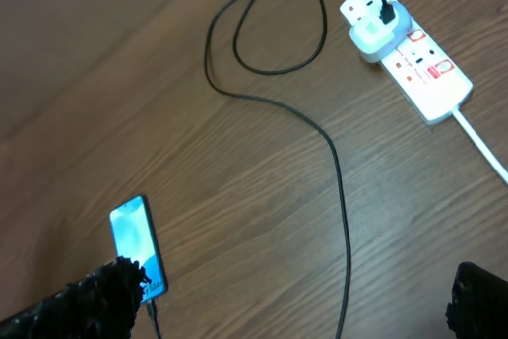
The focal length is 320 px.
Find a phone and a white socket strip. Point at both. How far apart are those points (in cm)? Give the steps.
Phone: at (130, 216), depth: about 50.9 cm
White socket strip: at (432, 82), depth: about 37.0 cm
Offset across the image: about 46.2 cm
Depth offset = 50.9 - 37.0 = 13.9 cm
Straight-line distance = sqrt(offset across the image^2 + depth offset^2) = sqrt(46.2^2 + 13.9^2) = 48.2 cm
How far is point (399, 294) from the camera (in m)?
0.364
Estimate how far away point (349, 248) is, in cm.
39.2
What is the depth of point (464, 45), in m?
0.392
